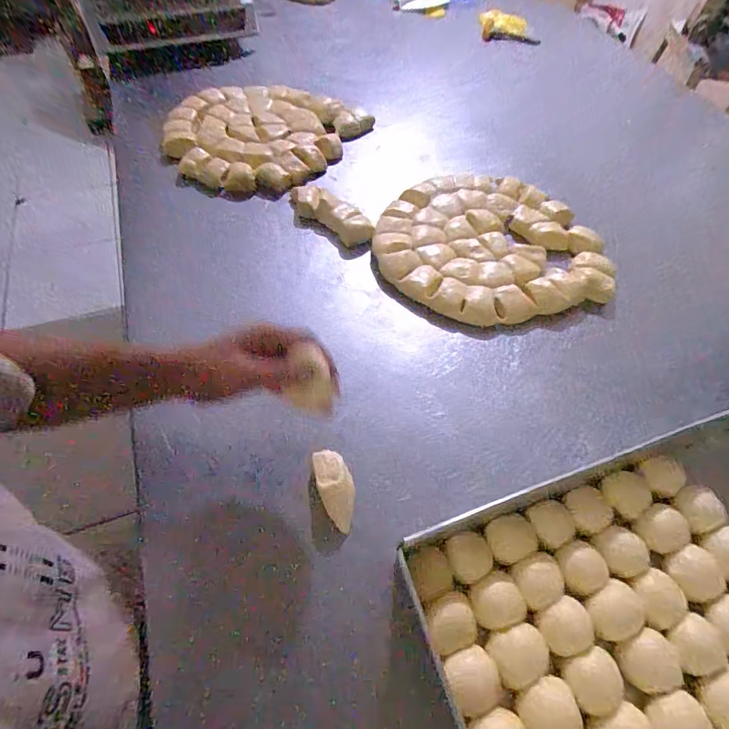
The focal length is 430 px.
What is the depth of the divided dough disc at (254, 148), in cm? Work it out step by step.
Endpoints: (163, 129), (372, 129)
Real span ≈ 34.6 cm
Span in the image = 372 - 163 = 209 px
Distance = focal length × real span / span in the image = 430 × 34.6 / 209 = 71.2 cm
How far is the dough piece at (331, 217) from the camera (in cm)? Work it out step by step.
Endpoints: (291, 190), (371, 240)
Real span ≈ 13.5 cm
Span in the image = √((371 - 291)² + (240 - 190)²) = 94 px
Distance = focal length × real span / span in the image = 430 × 13.5 / 94 = 61.8 cm
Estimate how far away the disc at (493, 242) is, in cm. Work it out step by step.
Endpoints: (371, 250), (605, 252)
Real span ≈ 32.3 cm
Span in the image = √((605 - 371)² + (252 - 250)²) = 234 px
Distance = focal length × real span / span in the image = 430 × 32.3 / 234 = 59.4 cm
